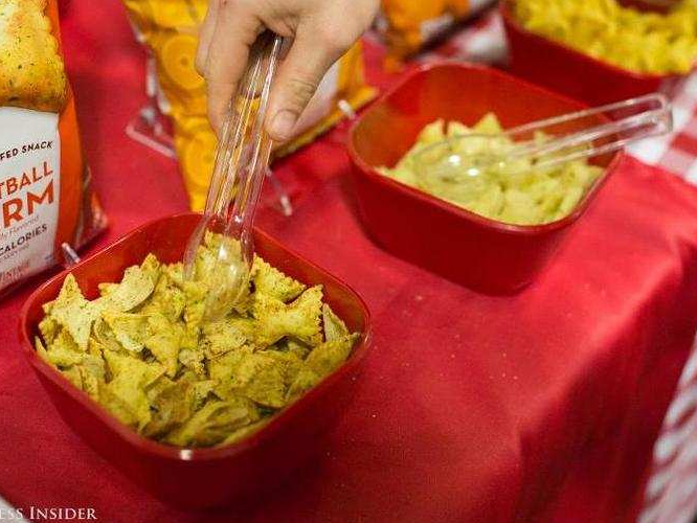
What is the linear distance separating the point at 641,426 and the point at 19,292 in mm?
702

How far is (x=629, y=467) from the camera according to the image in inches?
39.5

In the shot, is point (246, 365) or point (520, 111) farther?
point (520, 111)

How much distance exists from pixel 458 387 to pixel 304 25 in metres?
0.34

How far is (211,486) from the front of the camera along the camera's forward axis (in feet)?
1.82

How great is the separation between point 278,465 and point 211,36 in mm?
340

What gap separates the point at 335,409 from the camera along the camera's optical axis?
600 millimetres

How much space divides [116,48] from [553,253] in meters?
0.63

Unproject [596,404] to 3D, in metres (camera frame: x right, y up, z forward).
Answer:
(0.25, -0.14, 0.83)

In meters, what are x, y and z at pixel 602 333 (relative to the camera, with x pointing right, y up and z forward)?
(0.25, -0.07, 0.81)

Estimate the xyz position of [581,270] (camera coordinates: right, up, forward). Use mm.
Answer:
(244, -9, 866)

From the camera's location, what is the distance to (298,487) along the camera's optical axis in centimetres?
64

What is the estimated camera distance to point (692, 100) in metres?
1.17

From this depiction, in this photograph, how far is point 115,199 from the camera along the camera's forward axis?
88cm

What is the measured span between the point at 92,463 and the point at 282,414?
189 millimetres

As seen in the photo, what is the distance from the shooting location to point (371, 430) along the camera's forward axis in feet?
2.26

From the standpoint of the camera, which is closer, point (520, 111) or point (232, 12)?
point (232, 12)

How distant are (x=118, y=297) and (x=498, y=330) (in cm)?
36

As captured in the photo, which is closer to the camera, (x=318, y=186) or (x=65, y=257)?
(x=65, y=257)

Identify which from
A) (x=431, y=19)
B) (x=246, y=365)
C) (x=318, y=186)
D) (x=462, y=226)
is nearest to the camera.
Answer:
(x=246, y=365)

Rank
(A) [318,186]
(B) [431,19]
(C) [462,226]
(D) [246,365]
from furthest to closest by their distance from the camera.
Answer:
(B) [431,19], (A) [318,186], (C) [462,226], (D) [246,365]

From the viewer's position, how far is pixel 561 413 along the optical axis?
75 cm

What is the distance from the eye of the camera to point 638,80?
1.02 m
